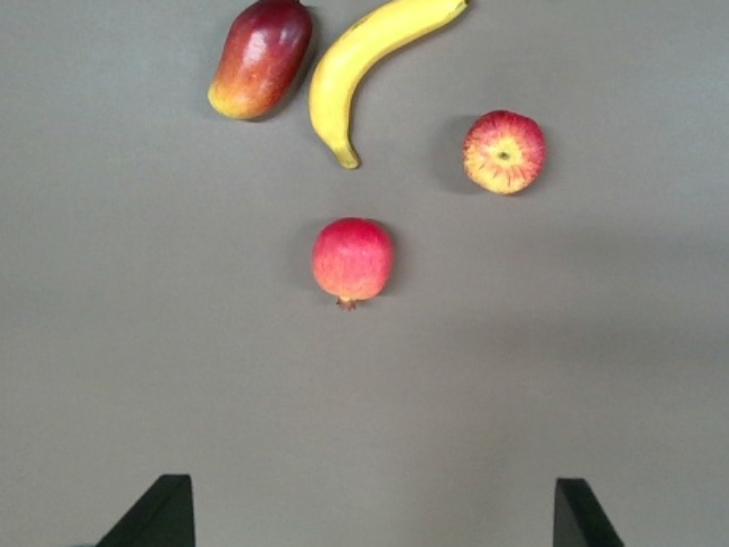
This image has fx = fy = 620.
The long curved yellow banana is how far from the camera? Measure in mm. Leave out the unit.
555
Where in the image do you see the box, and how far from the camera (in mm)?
Not in the image.
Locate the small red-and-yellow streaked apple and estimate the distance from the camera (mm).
column 503, row 153, 529 millimetres
